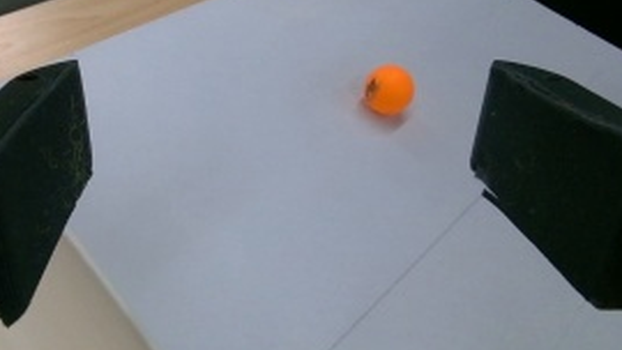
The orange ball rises 0.04m from the table.
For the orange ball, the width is 0.04m.
